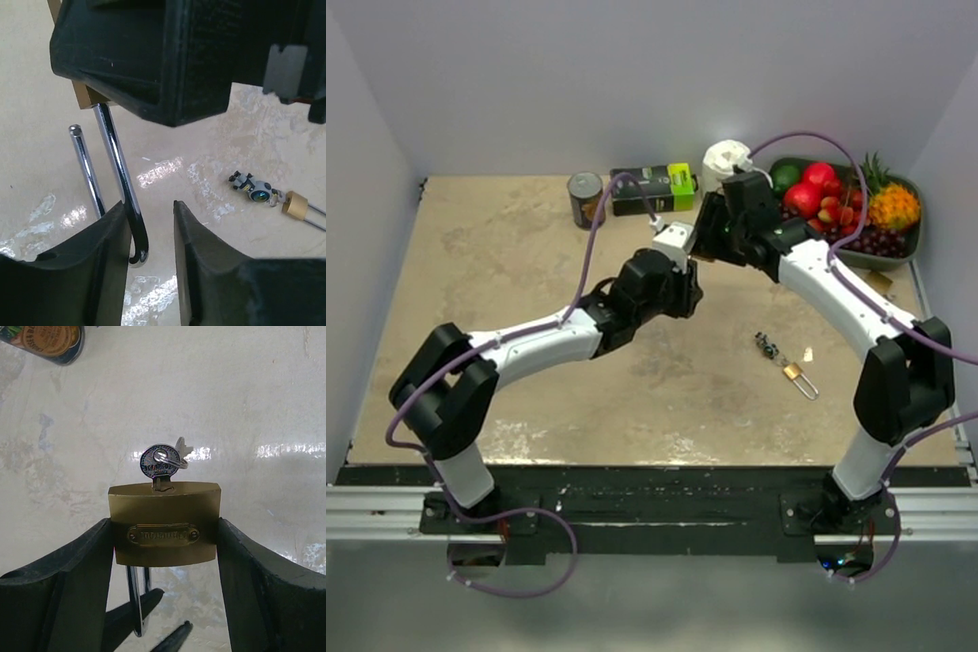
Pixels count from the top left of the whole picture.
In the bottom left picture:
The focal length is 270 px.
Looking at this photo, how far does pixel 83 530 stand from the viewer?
0.406 m

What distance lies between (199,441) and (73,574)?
0.260 meters

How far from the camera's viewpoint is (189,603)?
341 millimetres

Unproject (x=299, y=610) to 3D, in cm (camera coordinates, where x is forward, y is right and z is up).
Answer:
(5.3, 2.8, -2.5)

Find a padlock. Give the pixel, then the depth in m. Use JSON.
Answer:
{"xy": [164, 544], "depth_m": 0.134}

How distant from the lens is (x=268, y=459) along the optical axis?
286 mm

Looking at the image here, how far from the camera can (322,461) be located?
26.5 centimetres

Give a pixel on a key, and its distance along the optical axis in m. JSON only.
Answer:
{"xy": [162, 462], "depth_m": 0.135}

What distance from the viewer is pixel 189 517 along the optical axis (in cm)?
13.3

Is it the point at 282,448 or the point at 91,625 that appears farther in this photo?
the point at 282,448

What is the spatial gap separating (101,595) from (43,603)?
2.13 inches

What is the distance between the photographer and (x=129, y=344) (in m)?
0.344

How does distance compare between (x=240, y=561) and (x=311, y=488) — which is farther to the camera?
(x=311, y=488)

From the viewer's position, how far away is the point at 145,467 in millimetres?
137

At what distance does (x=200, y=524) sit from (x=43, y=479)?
1.201ft

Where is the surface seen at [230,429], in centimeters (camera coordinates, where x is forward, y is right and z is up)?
(30.0, 7.6, 6.7)

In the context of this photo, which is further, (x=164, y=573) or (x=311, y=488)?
(x=164, y=573)

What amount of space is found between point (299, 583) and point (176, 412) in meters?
0.290

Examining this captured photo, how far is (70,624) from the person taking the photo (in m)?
0.078
